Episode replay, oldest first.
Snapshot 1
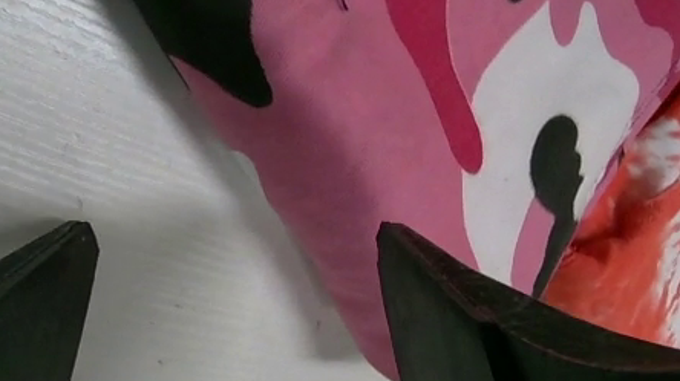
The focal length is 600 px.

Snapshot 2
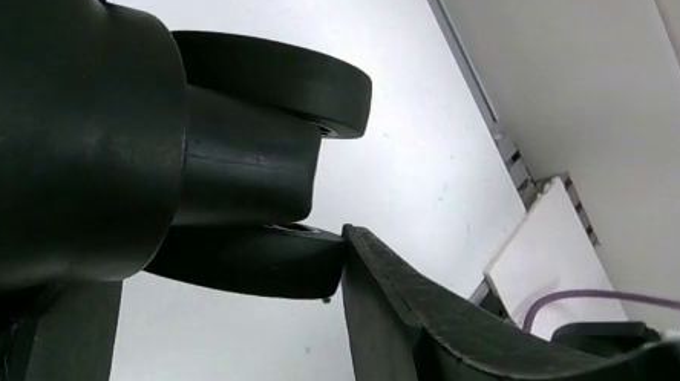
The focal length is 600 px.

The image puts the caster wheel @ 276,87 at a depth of 4.9 inches.
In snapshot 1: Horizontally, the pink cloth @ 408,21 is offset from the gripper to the right.
